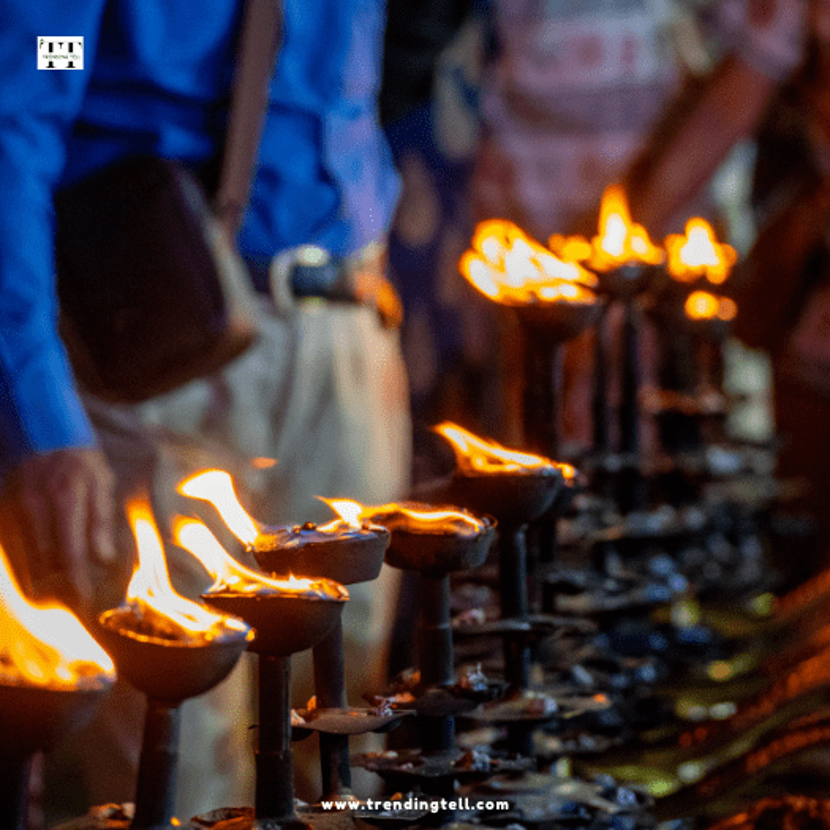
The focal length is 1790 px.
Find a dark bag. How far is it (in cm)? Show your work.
Pixel: (147, 280)
Edges: (122, 163), (166, 391)
Size in pixels = √((166 − 122)² + (391 − 163)²) = 232 px
Actual size ≈ 24.5 cm
Depth = focal length × actual size ÷ size in pixels = 1790 × 24.5 ÷ 232 = 189.0 cm
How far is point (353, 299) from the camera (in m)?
2.30
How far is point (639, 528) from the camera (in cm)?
200.7
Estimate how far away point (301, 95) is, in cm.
217.3
